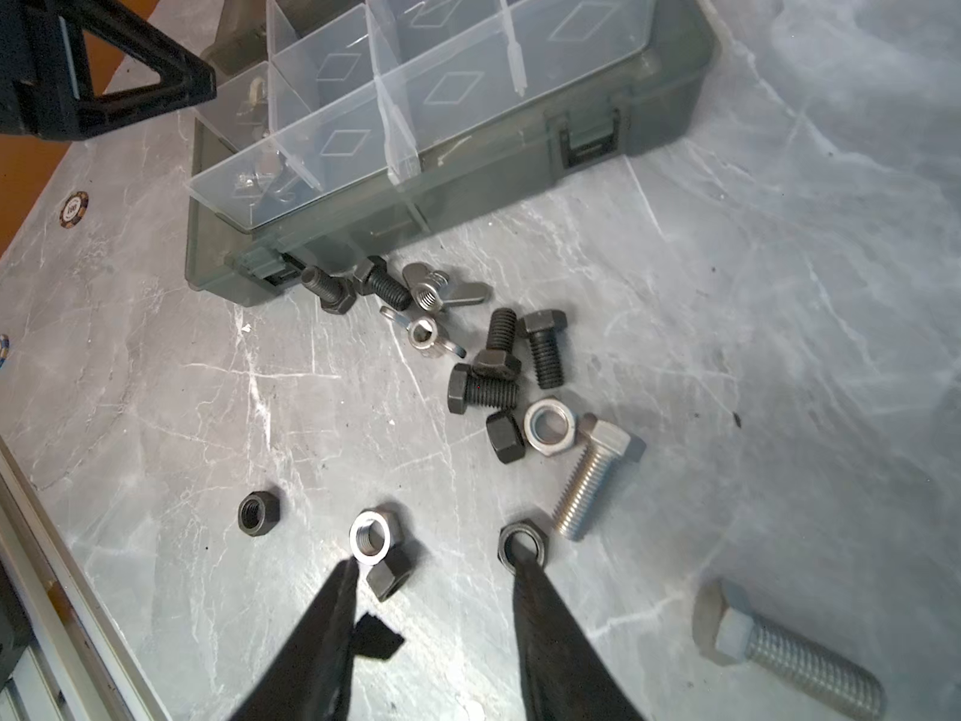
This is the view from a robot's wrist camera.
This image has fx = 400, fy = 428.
Question: A person stands opposite the camera, facing it. Is 'reach right from the black nut at 522,538' the right advice for getting the silver nut at 369,535?
Answer: yes

Question: If this photo were rotated a full 360 degrees, would the black nut at 522,538 end up to the right or left of the silver nut at 369,535?
Answer: right

